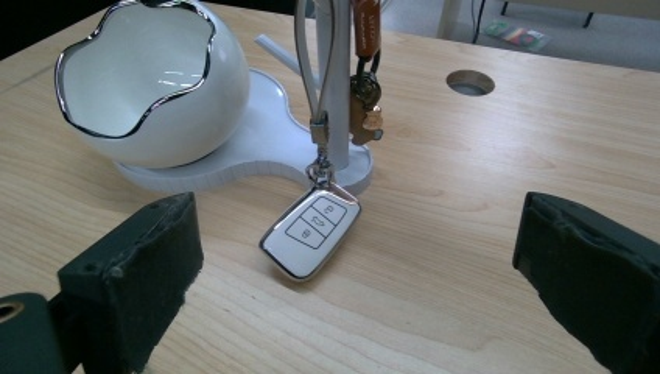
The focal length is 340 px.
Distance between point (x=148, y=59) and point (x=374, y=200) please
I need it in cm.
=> Somewhere around 22.4 cm.
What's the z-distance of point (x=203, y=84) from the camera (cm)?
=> 21.3 cm or so.
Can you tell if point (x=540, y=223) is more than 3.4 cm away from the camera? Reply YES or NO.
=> YES.
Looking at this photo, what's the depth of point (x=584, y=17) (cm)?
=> 181.3 cm from the camera.
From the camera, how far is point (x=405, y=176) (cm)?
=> Somewhere near 27.4 cm.
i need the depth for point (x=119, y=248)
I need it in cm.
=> Looks like 6.4 cm.
